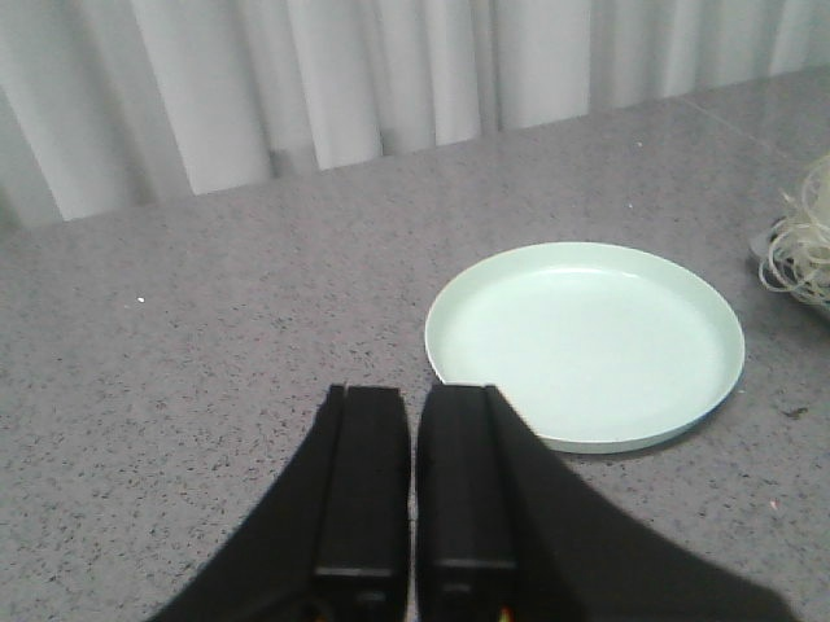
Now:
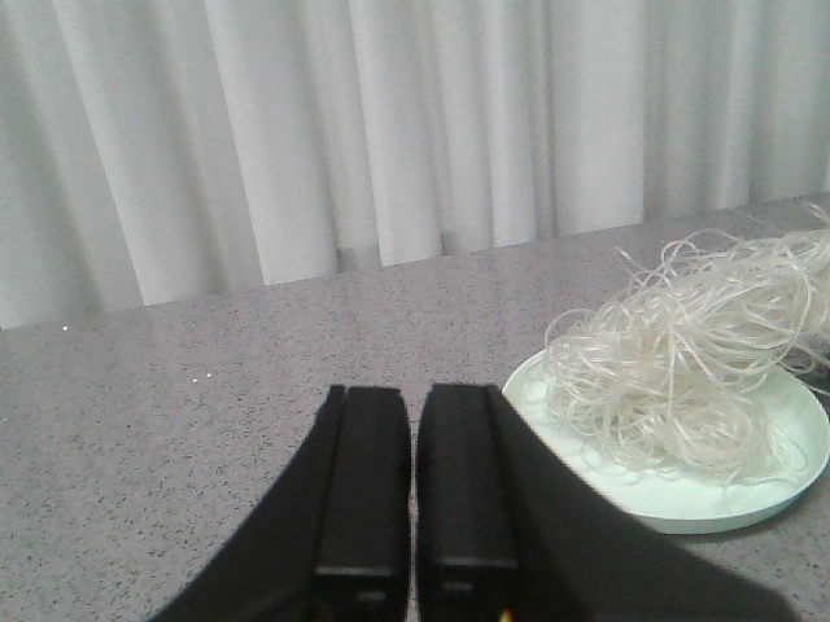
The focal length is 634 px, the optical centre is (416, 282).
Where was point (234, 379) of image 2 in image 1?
[168, 302]
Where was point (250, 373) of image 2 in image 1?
[186, 296]
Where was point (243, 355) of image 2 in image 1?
[176, 275]
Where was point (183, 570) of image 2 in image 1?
[129, 511]
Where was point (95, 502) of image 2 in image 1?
[31, 443]
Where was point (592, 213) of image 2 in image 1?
[537, 105]
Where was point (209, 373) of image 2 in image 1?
[141, 297]
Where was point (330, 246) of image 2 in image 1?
[261, 149]
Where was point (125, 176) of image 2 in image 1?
[21, 79]
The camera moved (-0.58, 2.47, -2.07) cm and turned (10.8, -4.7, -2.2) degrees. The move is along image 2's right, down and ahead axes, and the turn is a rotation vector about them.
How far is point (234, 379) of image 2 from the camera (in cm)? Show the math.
Match in image 1: (168, 302)
Lens distortion: small
With the camera's turn undone = (168, 302) rotated by (-10.8, 4.7, 2.2) degrees = (219, 413)
Shift in y = 413 − 379 = 34 px
Pixels from centre = 413 − 282 = 131 px
Depth = (focal length × move down − pixels from centre × move ahead) / shift = (634 × 2.47 − 131 × (-2.07)) / 34 = (1565.98 − (-271.17)) / 34 = 1837.15 / 34 = 54.0 cm
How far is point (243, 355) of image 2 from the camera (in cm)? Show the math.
Match in image 1: (176, 275)
Lens distortion: small
With the camera's turn undone = (176, 275) rotated by (-10.8, 4.7, 2.2) degrees = (229, 386)
Shift in y = 386 − 355 = 31 px
Pixels from centre = 386 − 282 = 104 px
Depth = (focal length × move down − pixels from centre × move ahead) / shift = (634 × 2.47 − 104 × (-2.07)) / 31 = (1565.98 − (-215.28)) / 31 = 1781.26 / 31 = 57.5 cm
